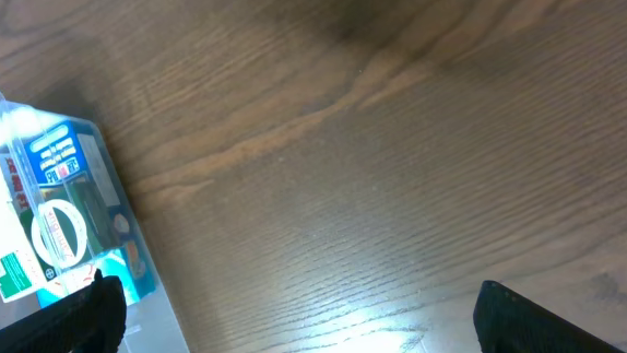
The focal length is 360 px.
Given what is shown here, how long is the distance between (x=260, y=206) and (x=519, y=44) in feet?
0.759

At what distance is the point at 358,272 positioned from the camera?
0.942ft

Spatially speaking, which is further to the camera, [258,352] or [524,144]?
[258,352]

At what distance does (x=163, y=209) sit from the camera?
0.320 m

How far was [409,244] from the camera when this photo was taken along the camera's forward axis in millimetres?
279

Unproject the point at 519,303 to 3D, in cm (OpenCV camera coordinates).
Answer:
(4.6, 2.9, 8.1)

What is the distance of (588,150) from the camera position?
0.253 metres

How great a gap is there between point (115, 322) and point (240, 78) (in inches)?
9.65

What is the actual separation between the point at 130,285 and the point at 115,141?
0.441ft

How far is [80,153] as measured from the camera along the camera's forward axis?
0.966 feet

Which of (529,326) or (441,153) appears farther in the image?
(441,153)

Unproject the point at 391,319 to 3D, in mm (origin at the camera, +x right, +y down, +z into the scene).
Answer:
(62, 114, 283)

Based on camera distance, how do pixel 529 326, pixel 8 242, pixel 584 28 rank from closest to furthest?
pixel 529 326 → pixel 584 28 → pixel 8 242

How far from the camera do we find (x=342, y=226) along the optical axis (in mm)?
288

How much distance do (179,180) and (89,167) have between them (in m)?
0.076

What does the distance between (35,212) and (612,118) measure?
1.446 feet

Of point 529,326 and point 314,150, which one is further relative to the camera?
point 314,150

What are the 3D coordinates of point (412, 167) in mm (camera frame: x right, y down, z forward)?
(76, -7, 276)

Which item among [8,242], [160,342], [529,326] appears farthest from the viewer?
[160,342]

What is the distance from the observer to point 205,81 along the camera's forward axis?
30.7cm

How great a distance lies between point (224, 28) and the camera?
30.2 centimetres

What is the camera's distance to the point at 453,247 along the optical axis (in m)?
0.272
